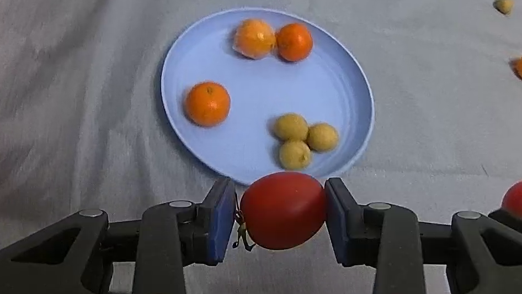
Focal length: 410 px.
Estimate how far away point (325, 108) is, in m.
0.390
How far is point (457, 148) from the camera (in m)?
0.408
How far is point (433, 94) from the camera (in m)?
0.446
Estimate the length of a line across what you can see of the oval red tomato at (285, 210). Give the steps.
True span ~ 2.7 cm
Opposite edges: (274, 173), (295, 245)
Apparent span = sqrt((295 - 274)**2 + (245 - 173)**2) = 75 px
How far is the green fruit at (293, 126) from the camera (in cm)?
35.1
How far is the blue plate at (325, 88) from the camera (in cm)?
38.6
